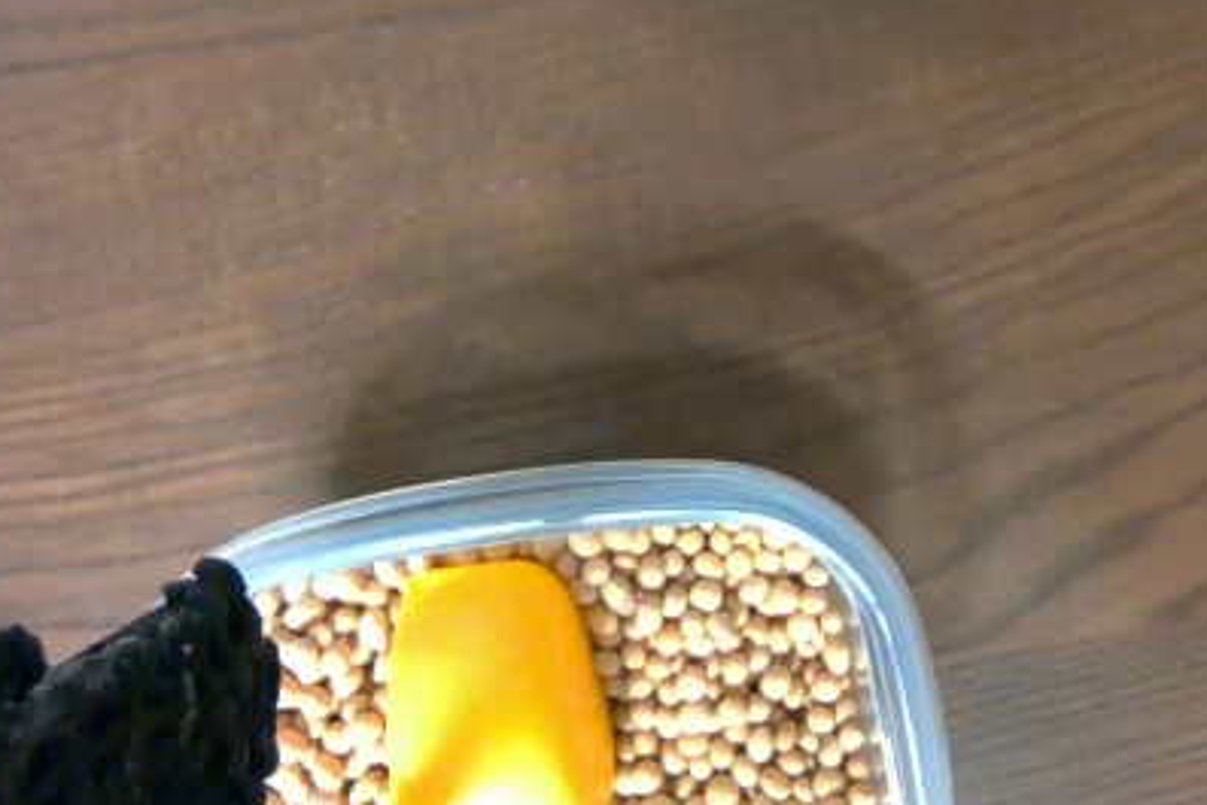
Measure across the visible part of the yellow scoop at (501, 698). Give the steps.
Actual size ≈ 4.2 cm
Endpoints: (387, 698), (603, 698)
Apparent size = 603 − 387 = 216 px
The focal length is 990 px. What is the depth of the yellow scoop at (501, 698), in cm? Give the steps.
Distance = focal length × actual size ÷ apparent size = 990 × 4.2 ÷ 216 = 19.2 cm
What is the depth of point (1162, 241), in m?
0.26
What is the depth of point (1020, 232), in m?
0.26
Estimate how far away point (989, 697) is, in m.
0.26
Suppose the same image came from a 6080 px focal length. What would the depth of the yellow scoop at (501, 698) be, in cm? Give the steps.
Distance = focal length × actual size ÷ apparent size = 6080 × 4.2 ÷ 216 = 118.2 cm
